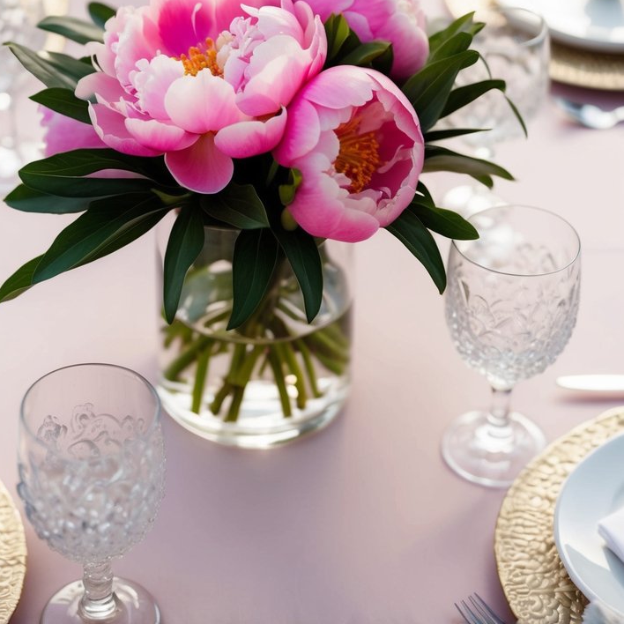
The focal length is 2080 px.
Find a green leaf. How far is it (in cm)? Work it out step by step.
Location: (93, 166)
Edges: (22, 167), (165, 166)
Span in pixels = sqrt((165 - 22)^2 + (167 - 166)^2) = 143 px
Physical span ≈ 7.7 cm
Distance from the camera = focal length * physical span / span in pixels = 2080 * 7.7 / 143 = 112.0 cm
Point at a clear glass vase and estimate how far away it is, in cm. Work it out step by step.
Location: (256, 355)
Edges: (161, 366), (350, 336)
Span in pixels = sqrt((350 - 161)^2 + (366 - 336)^2) = 191 px
Physical span ≈ 11.5 cm
Distance from the camera = focal length * physical span / span in pixels = 2080 * 11.5 / 191 = 125.2 cm
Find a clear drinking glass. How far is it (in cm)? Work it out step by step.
Location: (508, 330)
Edges: (485, 484), (528, 207)
Span in pixels = sqrt((528 - 485)^2 + (484 - 207)^2) = 280 px
Physical span ≈ 16.3 cm
Distance from the camera = focal length * physical span / span in pixels = 2080 * 16.3 / 280 = 121.1 cm
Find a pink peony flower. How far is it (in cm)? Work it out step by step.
Location: (203, 74)
Edges: (98, 132), (312, 14)
Span in pixels = sqrt((312 - 98)^2 + (132 - 14)^2) = 244 px
Physical span ≈ 12.7 cm
Distance from the camera = focal length * physical span / span in pixels = 2080 * 12.7 / 244 = 108.3 cm
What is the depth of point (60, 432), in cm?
113.6
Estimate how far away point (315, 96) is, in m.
1.066
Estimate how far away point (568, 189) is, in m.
1.456
